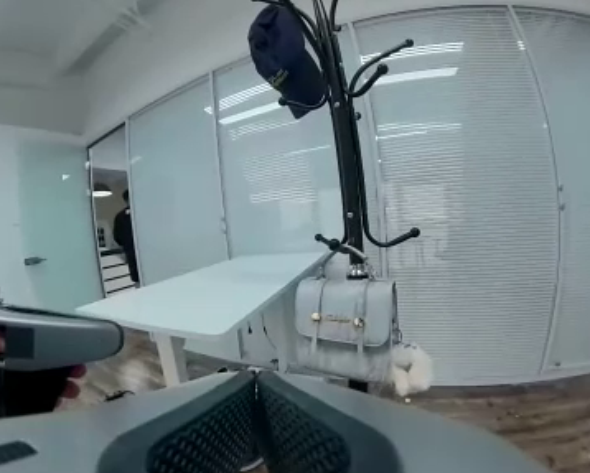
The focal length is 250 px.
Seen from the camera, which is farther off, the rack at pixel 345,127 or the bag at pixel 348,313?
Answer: The rack.
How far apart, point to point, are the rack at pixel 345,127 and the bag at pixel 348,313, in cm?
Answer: 39.3 cm.
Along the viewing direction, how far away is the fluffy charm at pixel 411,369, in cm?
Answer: 41.0 cm.
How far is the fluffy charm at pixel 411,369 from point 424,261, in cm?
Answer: 115.9 cm.
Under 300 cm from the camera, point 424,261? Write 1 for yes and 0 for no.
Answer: 1
